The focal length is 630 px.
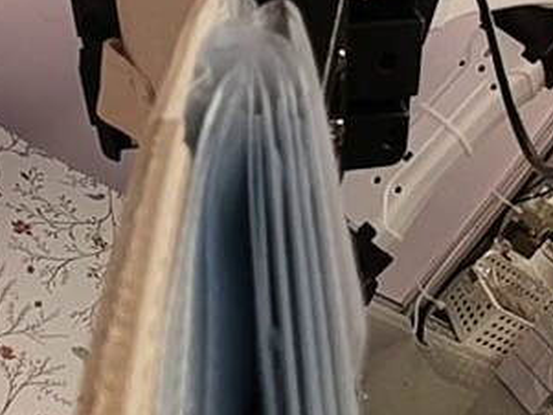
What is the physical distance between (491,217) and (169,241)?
0.74 meters

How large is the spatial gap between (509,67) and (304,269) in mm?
437

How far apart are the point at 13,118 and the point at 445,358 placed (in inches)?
23.47

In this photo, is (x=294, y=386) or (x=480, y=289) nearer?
(x=294, y=386)

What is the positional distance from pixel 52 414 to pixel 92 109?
0.789ft

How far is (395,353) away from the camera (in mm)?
700

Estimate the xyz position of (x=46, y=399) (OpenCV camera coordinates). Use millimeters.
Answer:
(-141, 122, 360)

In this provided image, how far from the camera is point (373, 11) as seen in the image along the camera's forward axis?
0.18 m

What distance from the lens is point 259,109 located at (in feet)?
0.23

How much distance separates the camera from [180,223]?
6.3cm

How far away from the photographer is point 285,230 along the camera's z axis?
65 mm

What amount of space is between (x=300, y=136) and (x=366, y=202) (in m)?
0.41

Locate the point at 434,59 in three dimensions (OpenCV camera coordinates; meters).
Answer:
(0.146, -0.134, 0.552)

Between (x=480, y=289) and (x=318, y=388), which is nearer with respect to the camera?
(x=318, y=388)

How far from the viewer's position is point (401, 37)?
0.587ft

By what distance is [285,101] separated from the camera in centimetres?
7.1

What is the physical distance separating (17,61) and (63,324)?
0.34 m

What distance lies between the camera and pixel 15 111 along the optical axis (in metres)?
0.65

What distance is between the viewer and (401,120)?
0.19 metres

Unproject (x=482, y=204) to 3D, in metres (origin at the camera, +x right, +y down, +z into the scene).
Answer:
(0.257, 0.000, 0.757)
